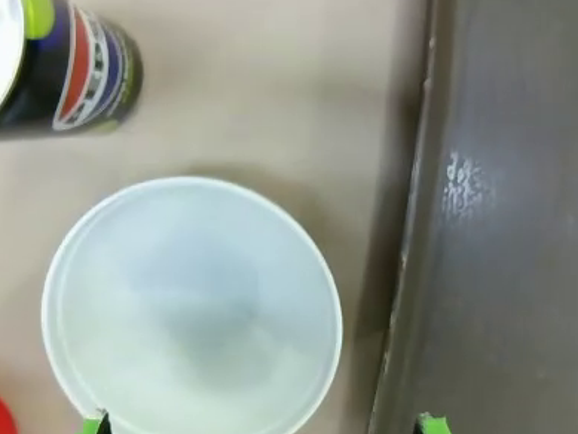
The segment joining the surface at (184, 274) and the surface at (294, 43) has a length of 11 centimeters.
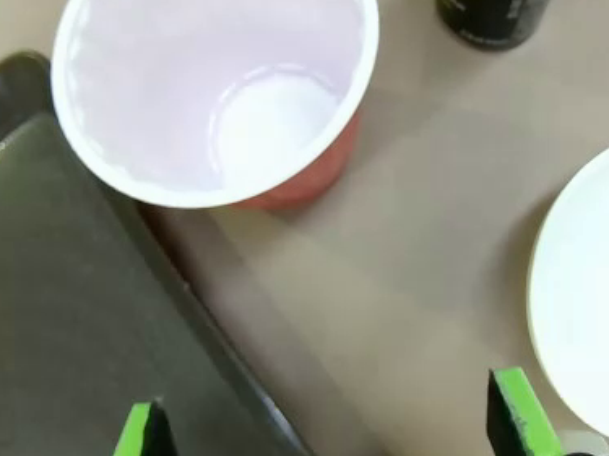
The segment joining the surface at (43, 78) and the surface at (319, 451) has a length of 21 centimeters.
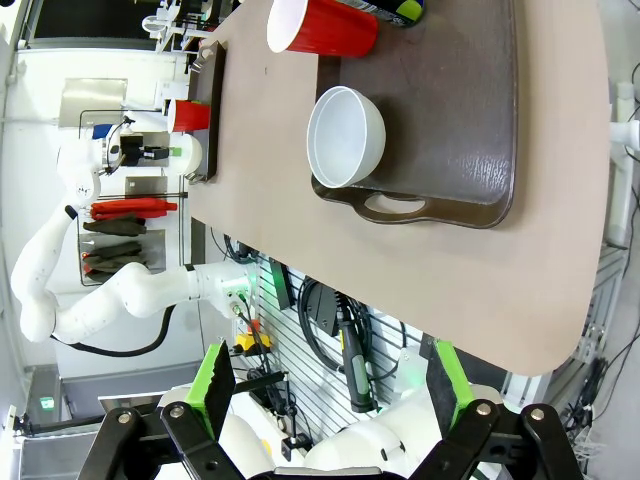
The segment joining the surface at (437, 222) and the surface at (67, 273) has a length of 406 centimeters.
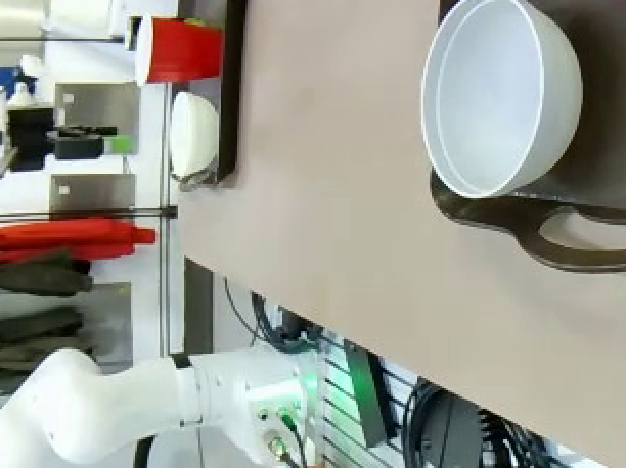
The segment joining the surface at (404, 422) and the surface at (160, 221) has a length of 349 centimeters.
